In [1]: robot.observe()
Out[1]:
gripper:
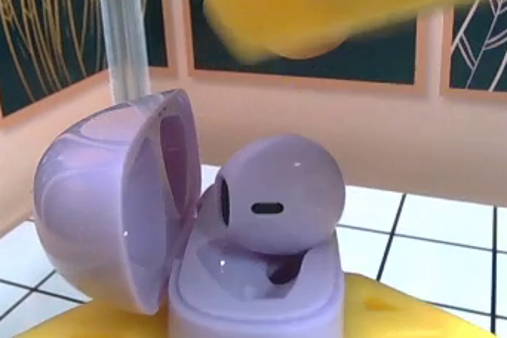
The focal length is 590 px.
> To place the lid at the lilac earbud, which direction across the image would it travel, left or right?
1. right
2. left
1.
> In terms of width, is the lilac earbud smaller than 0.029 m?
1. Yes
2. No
1.
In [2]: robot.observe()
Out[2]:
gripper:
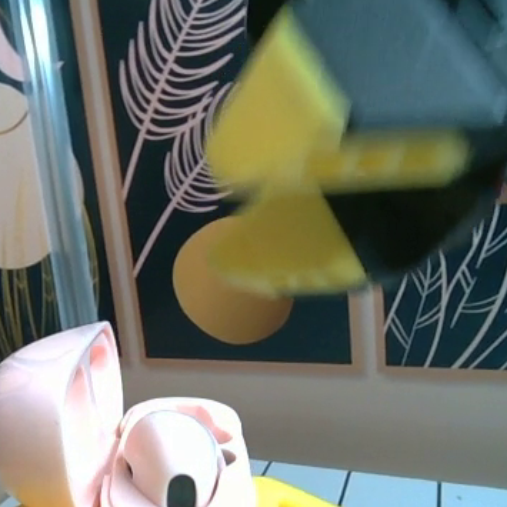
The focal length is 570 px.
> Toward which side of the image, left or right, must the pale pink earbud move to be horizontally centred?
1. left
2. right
2.
